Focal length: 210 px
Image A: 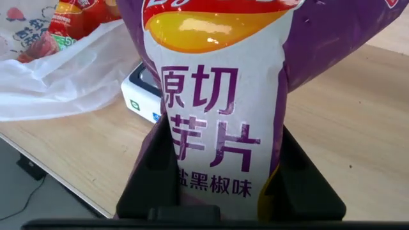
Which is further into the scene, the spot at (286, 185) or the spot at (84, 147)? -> The spot at (84, 147) is farther.
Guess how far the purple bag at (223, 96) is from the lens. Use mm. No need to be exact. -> Approximately 69mm.
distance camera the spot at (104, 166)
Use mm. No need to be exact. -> 285mm or so.
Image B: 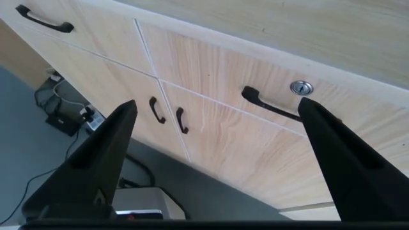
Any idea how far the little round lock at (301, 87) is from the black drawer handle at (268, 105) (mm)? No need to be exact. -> It's about 55mm.
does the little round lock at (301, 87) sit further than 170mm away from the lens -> yep
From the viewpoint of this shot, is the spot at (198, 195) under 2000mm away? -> yep
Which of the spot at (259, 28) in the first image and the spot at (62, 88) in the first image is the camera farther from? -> The spot at (62, 88) in the first image.
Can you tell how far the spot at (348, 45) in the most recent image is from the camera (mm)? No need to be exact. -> Approximately 226mm.
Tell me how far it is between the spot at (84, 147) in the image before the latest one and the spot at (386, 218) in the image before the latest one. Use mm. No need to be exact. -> It's about 408mm.
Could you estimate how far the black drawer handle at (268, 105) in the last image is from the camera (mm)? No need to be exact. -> I'd say 295mm.
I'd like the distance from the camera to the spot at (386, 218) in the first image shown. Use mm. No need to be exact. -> Roughly 250mm from the viewpoint.
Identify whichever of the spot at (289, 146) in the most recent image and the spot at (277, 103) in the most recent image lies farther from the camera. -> The spot at (289, 146) in the most recent image, it's more distant.
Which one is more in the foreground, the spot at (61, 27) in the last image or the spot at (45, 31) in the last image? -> That would be the spot at (61, 27) in the last image.
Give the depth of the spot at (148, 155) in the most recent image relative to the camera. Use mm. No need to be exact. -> 1089mm from the camera.
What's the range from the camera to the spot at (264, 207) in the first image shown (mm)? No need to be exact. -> Estimated at 76mm.
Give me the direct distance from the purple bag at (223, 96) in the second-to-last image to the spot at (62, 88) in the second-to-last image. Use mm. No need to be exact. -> Looks like 296mm.
